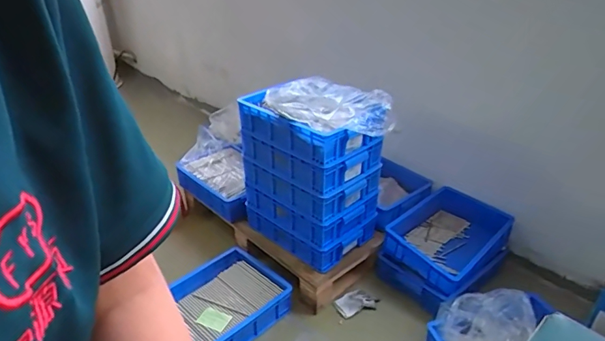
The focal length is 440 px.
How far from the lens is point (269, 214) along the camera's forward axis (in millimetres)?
1626

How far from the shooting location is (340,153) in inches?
52.07

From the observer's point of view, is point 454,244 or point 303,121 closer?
point 303,121

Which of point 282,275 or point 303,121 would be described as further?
point 282,275

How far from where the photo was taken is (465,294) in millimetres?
1343

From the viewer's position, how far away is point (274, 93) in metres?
1.467

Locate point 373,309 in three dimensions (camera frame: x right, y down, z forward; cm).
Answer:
(24.4, 48.0, 153.1)

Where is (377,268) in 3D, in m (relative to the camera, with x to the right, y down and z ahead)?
(0.272, 0.355, 1.607)

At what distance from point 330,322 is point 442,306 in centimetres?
38.1

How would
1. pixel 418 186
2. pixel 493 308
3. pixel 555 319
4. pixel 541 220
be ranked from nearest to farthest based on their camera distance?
1. pixel 555 319
2. pixel 493 308
3. pixel 541 220
4. pixel 418 186

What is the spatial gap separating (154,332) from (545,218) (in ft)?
4.787

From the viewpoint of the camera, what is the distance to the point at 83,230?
0.636 ft

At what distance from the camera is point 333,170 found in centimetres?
133.7

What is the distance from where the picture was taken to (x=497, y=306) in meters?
1.260

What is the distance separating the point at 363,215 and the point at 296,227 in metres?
0.243

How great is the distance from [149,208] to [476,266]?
1.407 m

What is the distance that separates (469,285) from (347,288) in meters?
0.413

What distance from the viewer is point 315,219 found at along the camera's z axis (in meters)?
1.421

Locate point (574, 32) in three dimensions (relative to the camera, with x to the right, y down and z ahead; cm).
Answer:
(33.7, -17.1, 55.0)

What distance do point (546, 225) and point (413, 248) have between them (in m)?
0.436

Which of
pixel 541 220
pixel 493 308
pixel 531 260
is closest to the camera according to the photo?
pixel 493 308

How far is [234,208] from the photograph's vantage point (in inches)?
69.44

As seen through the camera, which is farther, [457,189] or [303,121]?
[457,189]
